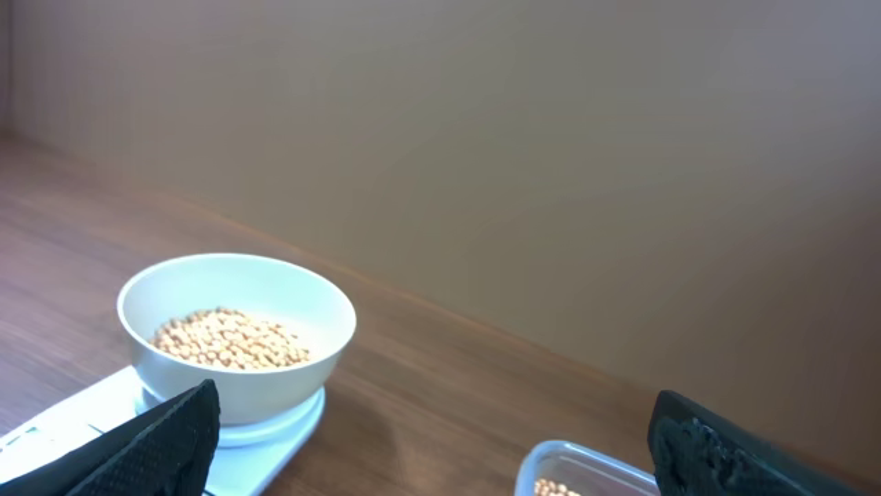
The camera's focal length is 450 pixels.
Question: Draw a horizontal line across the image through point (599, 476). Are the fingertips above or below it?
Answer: In the image, the fingertips are above point (599, 476).

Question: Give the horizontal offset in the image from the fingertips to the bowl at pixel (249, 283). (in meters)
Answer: 0.174 meters to the left to line up with the bowl at pixel (249, 283).

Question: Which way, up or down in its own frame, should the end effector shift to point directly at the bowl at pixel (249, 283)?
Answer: To aim directly at the bowl at pixel (249, 283), the end effector must shift, in its own frame, down.

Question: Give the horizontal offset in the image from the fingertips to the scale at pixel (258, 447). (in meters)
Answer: 0.129 meters to the left to line up with the scale at pixel (258, 447).

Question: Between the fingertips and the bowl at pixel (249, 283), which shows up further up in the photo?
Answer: The bowl at pixel (249, 283) is further up in the photo.

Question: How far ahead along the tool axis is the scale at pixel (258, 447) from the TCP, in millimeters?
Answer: Around 157 millimeters forward.

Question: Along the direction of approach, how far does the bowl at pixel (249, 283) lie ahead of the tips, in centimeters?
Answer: About 28.8 centimeters.

